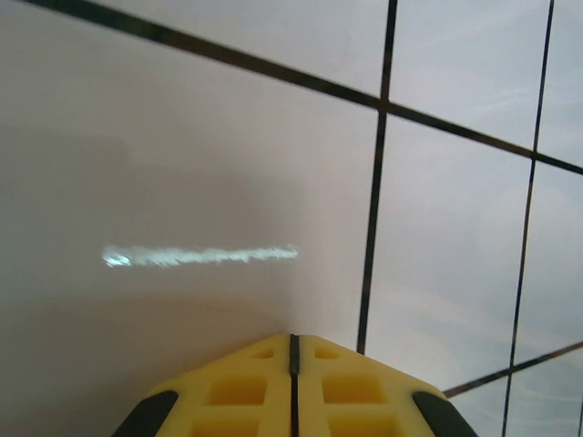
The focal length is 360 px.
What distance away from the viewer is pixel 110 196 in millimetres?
70

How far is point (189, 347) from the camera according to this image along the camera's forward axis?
8.1 centimetres

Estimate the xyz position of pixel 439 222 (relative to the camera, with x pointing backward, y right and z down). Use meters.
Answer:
(-0.128, 0.053, 0.001)

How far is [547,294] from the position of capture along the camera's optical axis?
18.2 centimetres

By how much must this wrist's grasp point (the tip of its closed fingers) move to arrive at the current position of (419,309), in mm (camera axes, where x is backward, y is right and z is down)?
(-32, 44, -3)

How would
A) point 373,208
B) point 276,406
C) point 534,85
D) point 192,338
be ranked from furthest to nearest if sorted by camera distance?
point 534,85, point 373,208, point 192,338, point 276,406

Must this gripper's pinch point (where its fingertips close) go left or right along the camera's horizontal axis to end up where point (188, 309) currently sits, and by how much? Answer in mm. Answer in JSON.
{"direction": "left", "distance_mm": 24}

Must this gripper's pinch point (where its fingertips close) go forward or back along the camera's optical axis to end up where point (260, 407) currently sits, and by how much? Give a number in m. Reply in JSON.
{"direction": "back", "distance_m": 0.034}

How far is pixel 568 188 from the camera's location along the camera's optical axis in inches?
7.32

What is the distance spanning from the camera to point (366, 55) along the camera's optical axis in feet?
0.338

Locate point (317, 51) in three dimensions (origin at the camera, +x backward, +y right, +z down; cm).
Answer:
(-9.4, 0.7, -4.4)

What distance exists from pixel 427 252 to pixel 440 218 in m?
0.013

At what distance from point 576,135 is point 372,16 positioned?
151 mm

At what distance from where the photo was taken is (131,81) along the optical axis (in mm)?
70

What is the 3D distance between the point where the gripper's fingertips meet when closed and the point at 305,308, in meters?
0.012

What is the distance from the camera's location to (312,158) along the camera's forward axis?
0.313 feet

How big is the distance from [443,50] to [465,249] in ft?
0.239

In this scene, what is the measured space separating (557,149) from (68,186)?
20.7 cm

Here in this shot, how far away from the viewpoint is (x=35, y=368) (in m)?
0.065

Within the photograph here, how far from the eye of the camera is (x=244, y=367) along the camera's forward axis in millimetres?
73

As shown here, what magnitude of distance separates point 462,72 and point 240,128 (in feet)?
0.300

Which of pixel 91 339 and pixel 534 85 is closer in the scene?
pixel 91 339

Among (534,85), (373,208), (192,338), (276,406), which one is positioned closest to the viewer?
(276,406)

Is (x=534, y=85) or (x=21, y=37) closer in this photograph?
(x=21, y=37)

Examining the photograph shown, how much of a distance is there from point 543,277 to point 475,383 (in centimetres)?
6.9

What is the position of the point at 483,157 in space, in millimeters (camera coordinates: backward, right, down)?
(-140, 76, -25)
